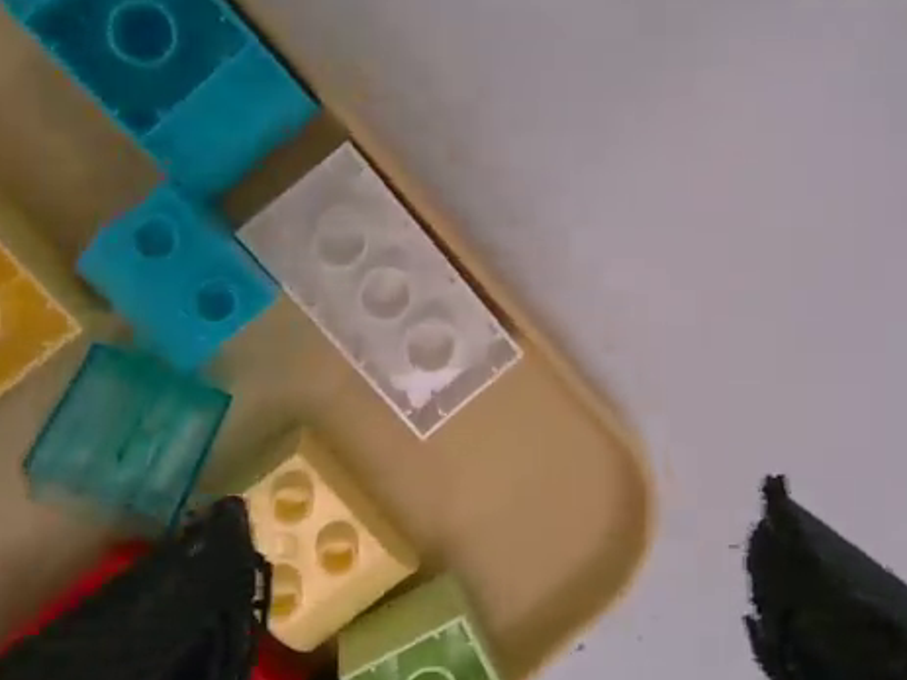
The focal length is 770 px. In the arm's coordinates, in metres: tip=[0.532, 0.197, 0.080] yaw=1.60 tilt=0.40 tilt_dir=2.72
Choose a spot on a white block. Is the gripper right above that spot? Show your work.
White block: at (377, 292)
Going straight down, the gripper lands at: (430, 376)
Error right in the picture ≈ -0.012 m
Error up in the picture ≈ 0.020 m
Picture right, in the arm's axes = (cos(yaw), sin(yaw)) = (cos(1.60), sin(1.60)) = (-0.029, 1.000)
Picture up, in the arm's axes = (-sin(yaw), cos(yaw)) = (-1.000, -0.029)
Move = error right × picture right + error up × picture up = -0.012 × (-0.029, 1.000) + 0.020 × (-1.000, -0.029) = (-0.020, -0.013) m
New position = tip + move = (0.532, 0.197) + (-0.020, -0.013) = (0.512, 0.184) m
Distance to move = √((-0.020)² + (-0.013)²) = 0.024 m
Lined up (within 0.02 m)? 0.024 ≥ 0.02, so no
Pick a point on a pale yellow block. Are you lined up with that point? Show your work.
Pale yellow block: at (322, 541)
Going straight down, the gripper lands at: (430, 376)
Error right in the picture ≈ -0.026 m
Error up in the picture ≈ -0.036 m
Picture right, in the arm's axes = (cos(yaw), sin(yaw)) = (cos(1.60), sin(1.60)) = (-0.029, 1.000)
Picture up, in the arm's axes = (-sin(yaw), cos(yaw)) = (-1.000, -0.029)
Move = error right × picture right + error up × picture up = -0.026 × (-0.029, 1.000) + (-0.036) × (-1.000, -0.029) = (0.037, -0.025) m
New position = tip + move = (0.532, 0.197) + (0.037, -0.025) = (0.569, 0.172) m
Distance to move = √(0.037² + (-0.025)²) = 0.045 m
Lined up (within 0.02 m)? 0.045 ≥ 0.02, so no
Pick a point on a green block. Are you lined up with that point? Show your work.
Green block: at (426, 663)
Going straight down, the gripper lands at: (430, 376)
Error right in the picture ≈ -0.003 m
Error up in the picture ≈ -0.069 m
Picture right, in the arm's axes = (cos(yaw), sin(yaw)) = (cos(1.60), sin(1.60)) = (-0.029, 1.000)
Picture up, in the arm's axes = (-sin(yaw), cos(yaw)) = (-1.000, -0.029)
Move = error right × picture right + error up × picture up = -0.003 × (-0.029, 1.000) + (-0.069) × (-1.000, -0.029) = (0.069, -0.001) m
New position = tip + move = (0.532, 0.197) + (0.069, -0.001) = (0.601, 0.196) m
Distance to move = √(0.069² + (-0.001)²) = 0.069 m
Lined up (within 0.02 m)? 0.069 ≥ 0.02, so no
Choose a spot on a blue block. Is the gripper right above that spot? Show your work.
Blue block: at (157, 44)
Going straight down, the gripper lands at: (430, 376)
Error right in the picture ≈ -0.055 m
Error up in the picture ≈ 0.074 m
Picture right, in the arm's axes = (cos(yaw), sin(yaw)) = (cos(1.60), sin(1.60)) = (-0.029, 1.000)
Picture up, in the arm's axes = (-sin(yaw), cos(yaw)) = (-1.000, -0.029)
Move = error right × picture right + error up × picture up = -0.055 × (-0.029, 1.000) + 0.074 × (-1.000, -0.029) = (-0.072, -0.057) m
New position = tip + move = (0.532, 0.197) + (-0.072, -0.057) = (0.460, 0.140) m
Distance to move = √((-0.072)² + (-0.057)²) = 0.092 m
Lined up (within 0.02 m)? 0.092 ≥ 0.02, so no
